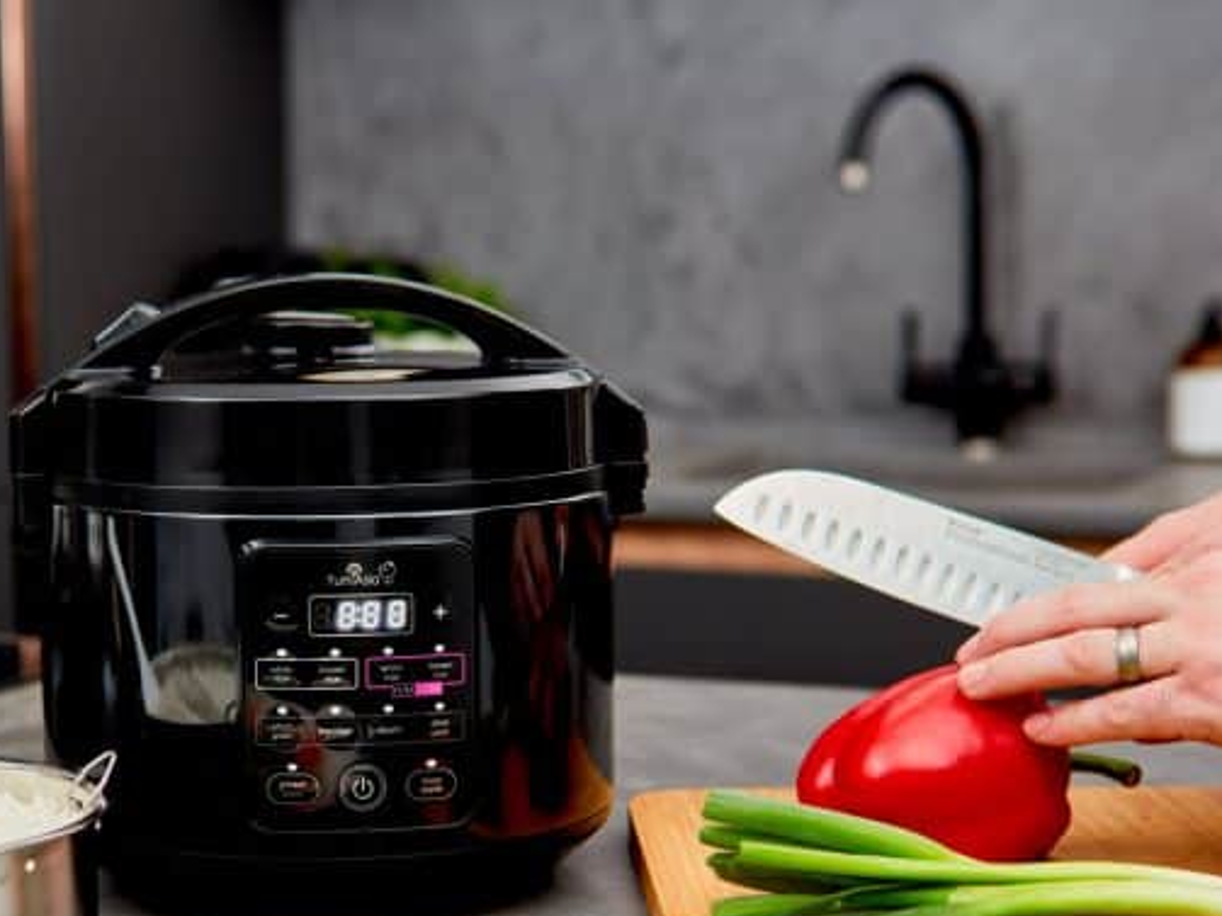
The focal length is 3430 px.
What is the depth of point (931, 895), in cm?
124.6
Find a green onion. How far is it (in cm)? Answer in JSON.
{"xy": [960, 868], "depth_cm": 125.1}
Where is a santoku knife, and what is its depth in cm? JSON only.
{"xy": [904, 545], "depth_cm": 142.2}
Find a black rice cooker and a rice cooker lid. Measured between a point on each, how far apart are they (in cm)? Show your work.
Black rice cooker: pixel (329, 586), depth ~ 127.0 cm
Rice cooker lid: pixel (324, 402), depth ~ 126.1 cm
Offset across the image ~ 6.8 cm
Depth offset = 127.0 - 126.1 = 0.9 cm
Total distance = sqrt(offset across the image**2 + depth offset**2) = sqrt(6.8**2 + 0.9**2) = 6.9 cm
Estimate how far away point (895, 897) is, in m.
1.25
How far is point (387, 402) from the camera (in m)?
1.26
